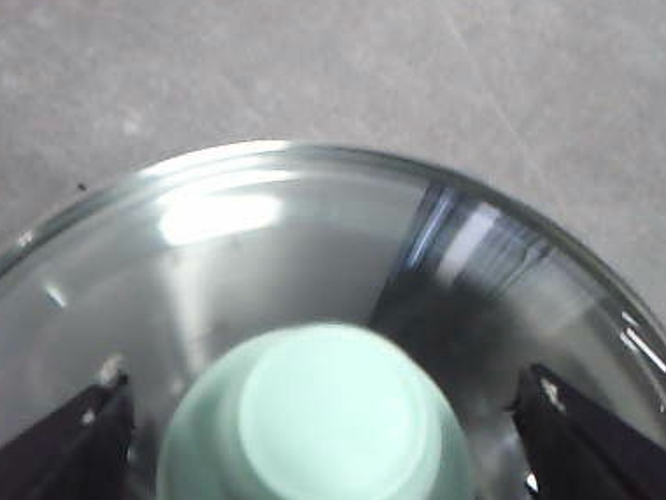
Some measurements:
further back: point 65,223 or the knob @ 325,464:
Point 65,223.
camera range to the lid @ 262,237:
0.178 meters.
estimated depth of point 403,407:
0.111 meters.
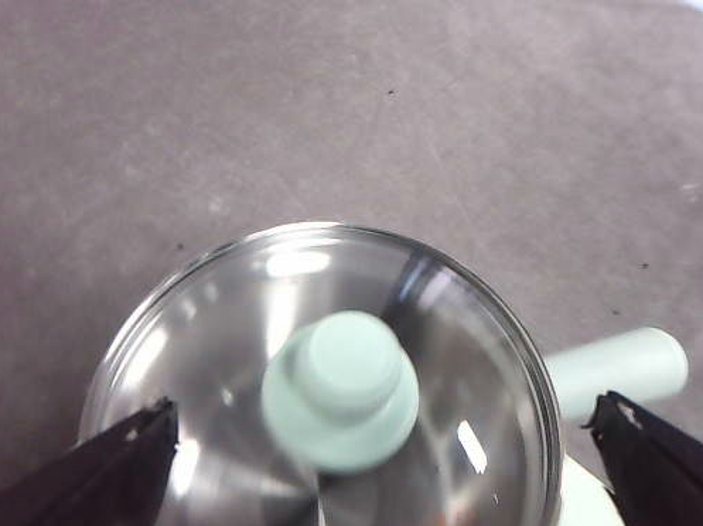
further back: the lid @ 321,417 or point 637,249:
Point 637,249.
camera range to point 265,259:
0.247 meters.
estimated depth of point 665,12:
0.663 meters.
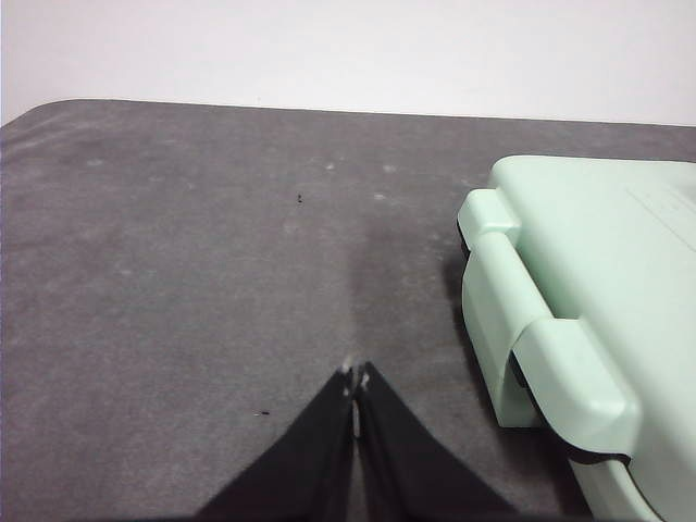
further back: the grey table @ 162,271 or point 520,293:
The grey table @ 162,271.
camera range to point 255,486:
0.072 meters.
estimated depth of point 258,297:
0.329 meters.
